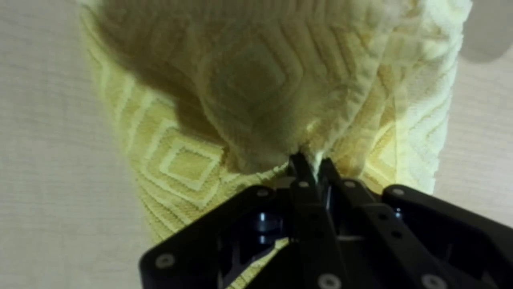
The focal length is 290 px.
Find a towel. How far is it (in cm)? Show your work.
Location: (188, 164)
Opposite edges: (114, 121), (447, 121)
Apparent size = 447 - 114 = 333 px
Physical size ≈ 18.5 cm
Depth = focal length · physical size / apparent size = 290 · 18.5 / 333 = 16.1 cm
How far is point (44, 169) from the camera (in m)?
0.18
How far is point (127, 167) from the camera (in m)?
0.19
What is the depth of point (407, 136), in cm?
15.9
